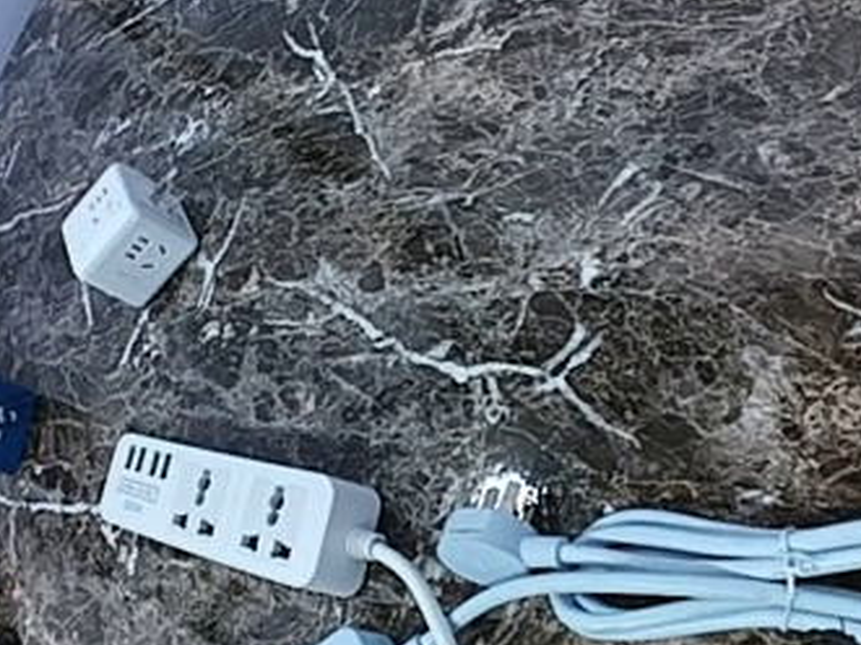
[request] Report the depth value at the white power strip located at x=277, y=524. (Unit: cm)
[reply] 35.9 centimetres.
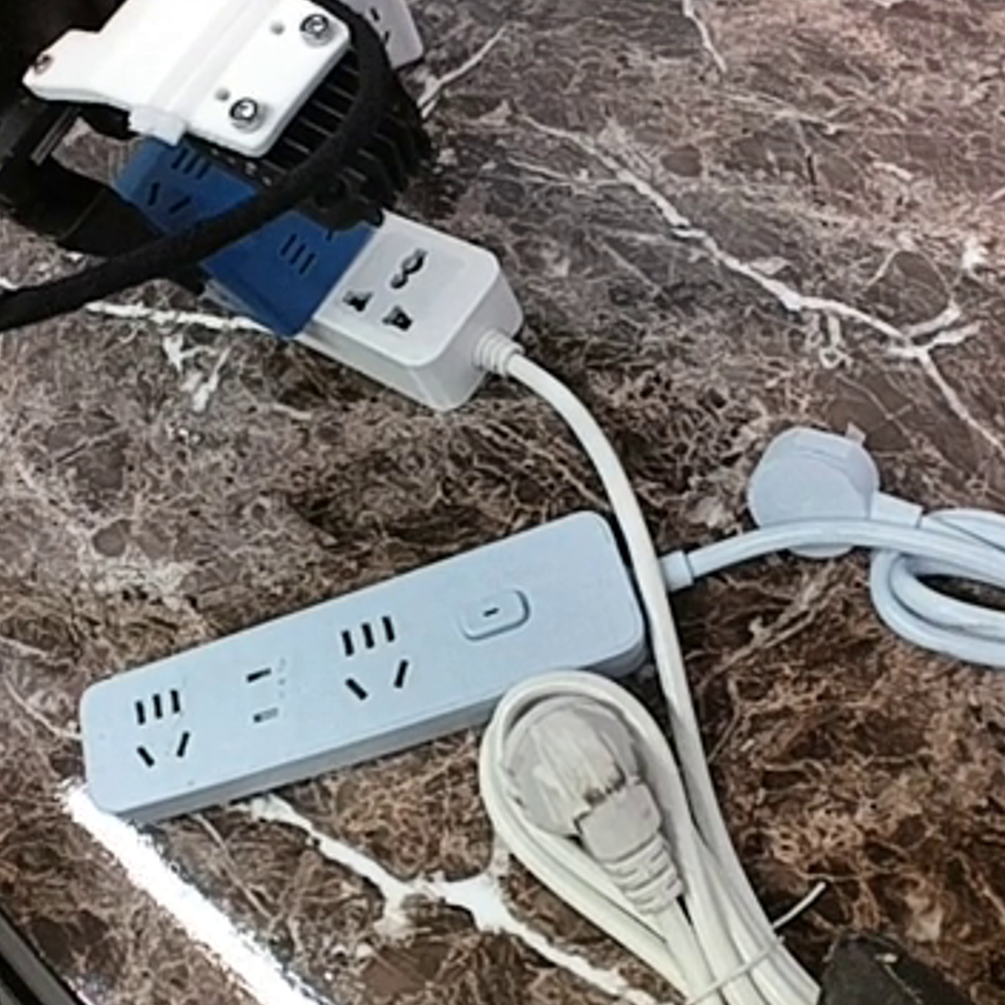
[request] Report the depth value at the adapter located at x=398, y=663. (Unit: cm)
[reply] 26.9 centimetres.
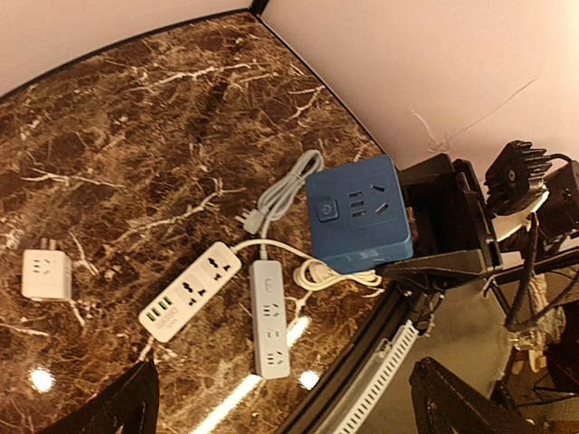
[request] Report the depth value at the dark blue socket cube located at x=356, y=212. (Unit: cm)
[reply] 17.9 centimetres.
